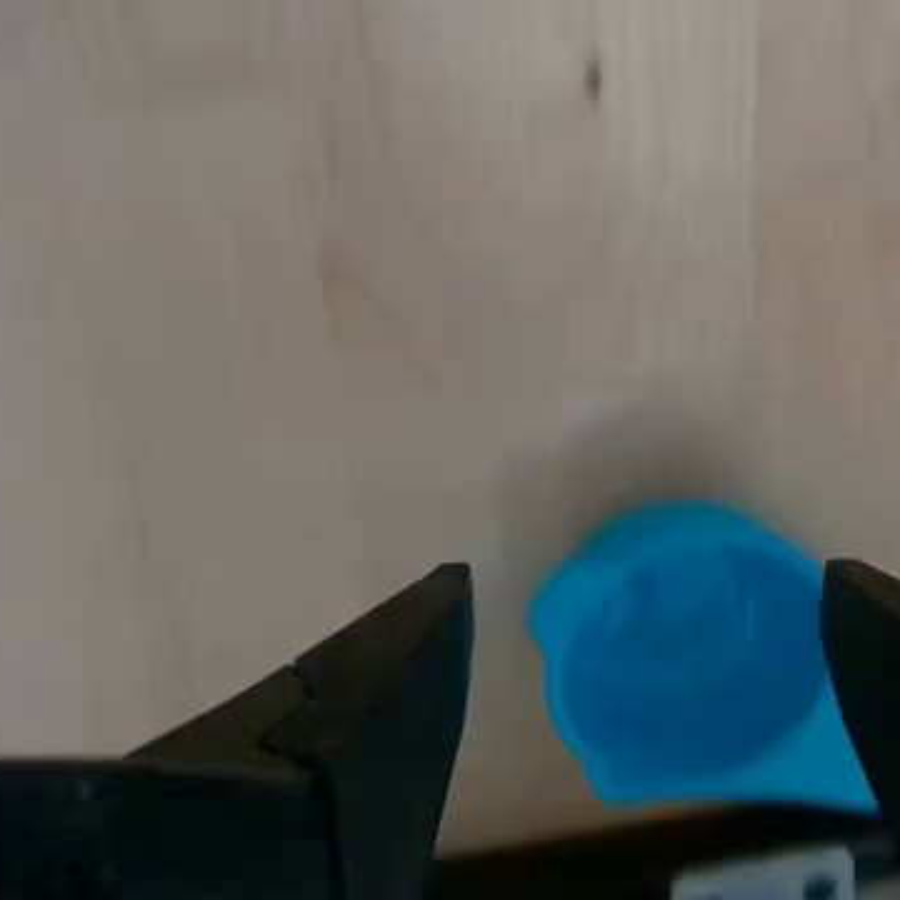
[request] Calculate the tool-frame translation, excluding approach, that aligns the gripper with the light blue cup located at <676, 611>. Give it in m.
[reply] 0.02 metres right and 0.05 metres down
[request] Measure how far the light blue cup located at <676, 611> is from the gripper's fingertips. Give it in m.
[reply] 0.10 metres
